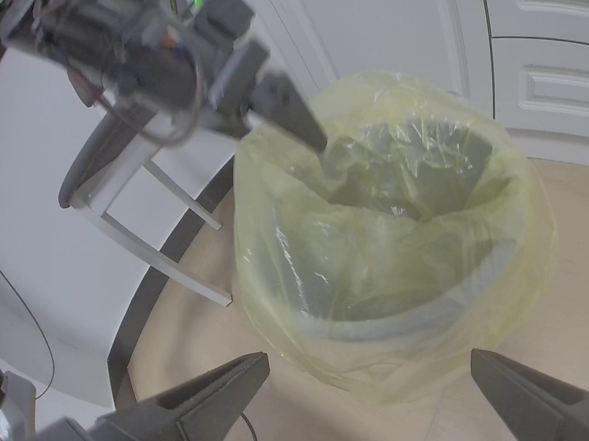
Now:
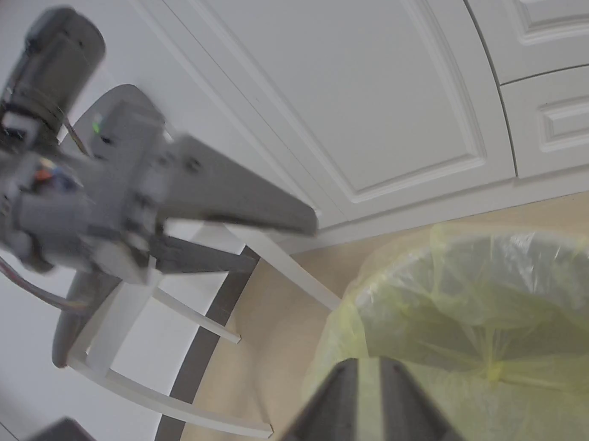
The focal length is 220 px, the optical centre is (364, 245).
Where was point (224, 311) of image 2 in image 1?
[211, 202]
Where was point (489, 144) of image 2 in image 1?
[474, 87]
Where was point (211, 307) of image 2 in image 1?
[201, 195]
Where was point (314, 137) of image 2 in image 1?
[324, 48]
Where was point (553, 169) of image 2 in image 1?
[529, 127]
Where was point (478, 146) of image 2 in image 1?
[463, 87]
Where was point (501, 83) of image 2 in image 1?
[493, 36]
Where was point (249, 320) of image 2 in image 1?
[233, 210]
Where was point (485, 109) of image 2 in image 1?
[475, 55]
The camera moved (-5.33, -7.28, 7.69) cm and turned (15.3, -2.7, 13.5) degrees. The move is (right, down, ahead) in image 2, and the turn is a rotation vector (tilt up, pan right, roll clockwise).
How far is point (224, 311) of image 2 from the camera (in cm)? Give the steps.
Match in image 1: (211, 202)
Lens distortion: too large to triangulate
Estimated depth ≈ 77.8 cm
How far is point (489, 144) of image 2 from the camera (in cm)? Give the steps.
Match in image 1: (474, 87)
Lens distortion: too large to triangulate
Estimated depth ≈ 33.1 cm
